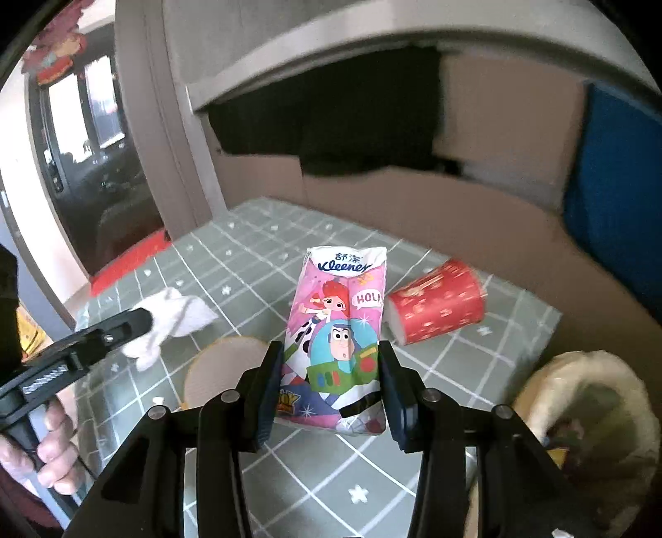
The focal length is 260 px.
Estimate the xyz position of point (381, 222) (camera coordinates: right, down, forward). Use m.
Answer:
(0.082, -0.094, 0.392)

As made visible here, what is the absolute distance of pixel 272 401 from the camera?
9.2 centimetres

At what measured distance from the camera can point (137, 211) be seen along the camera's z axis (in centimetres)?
104.5

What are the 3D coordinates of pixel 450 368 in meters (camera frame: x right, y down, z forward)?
(0.110, 0.079, 0.206)

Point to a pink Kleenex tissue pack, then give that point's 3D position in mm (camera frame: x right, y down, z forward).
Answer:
(337, 343), at (4, 27, 112)

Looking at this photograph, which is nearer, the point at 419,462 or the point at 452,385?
the point at 419,462

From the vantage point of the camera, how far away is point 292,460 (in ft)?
0.53

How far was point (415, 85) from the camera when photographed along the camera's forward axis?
21.3 centimetres

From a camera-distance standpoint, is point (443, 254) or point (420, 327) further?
point (443, 254)

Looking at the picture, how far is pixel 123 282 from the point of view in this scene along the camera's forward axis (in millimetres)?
384

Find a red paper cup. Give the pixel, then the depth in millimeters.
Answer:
[438,308], 203 millimeters

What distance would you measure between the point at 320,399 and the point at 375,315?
0.161 ft

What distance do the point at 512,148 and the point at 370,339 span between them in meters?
0.25

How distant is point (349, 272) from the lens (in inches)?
5.61

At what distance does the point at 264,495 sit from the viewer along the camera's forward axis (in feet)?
0.45

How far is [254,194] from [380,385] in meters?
0.66

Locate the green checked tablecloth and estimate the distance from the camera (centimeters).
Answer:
[248,257], 38.4 centimeters

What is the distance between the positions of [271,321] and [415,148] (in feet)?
0.87

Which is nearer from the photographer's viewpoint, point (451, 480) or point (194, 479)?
point (451, 480)

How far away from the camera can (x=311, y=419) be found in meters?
0.10
